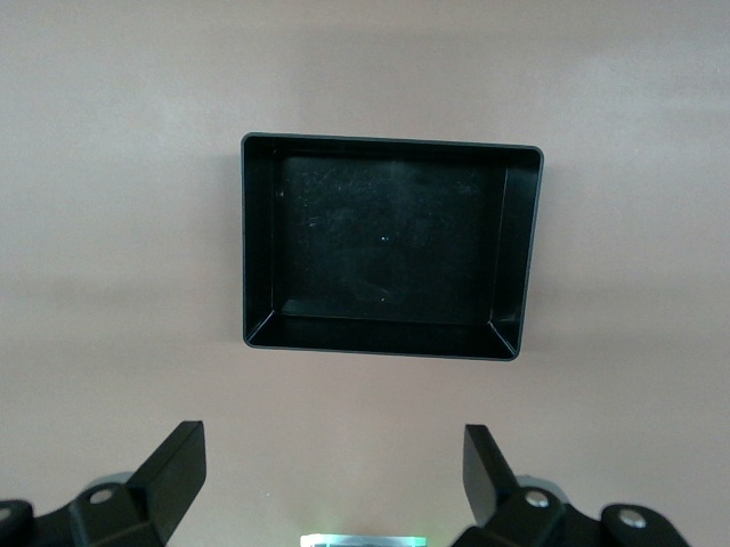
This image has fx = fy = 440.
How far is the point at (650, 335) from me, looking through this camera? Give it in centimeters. Approximately 59.4 cm.
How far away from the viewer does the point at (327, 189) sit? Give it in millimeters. It's roughly 561 mm from the lens.
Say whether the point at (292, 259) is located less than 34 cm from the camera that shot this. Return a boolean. false
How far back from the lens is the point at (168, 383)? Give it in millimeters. Maybe 621 mm.
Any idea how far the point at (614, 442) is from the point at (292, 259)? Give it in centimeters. It's about 52.3 cm.
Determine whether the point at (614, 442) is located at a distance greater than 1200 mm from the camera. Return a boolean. false
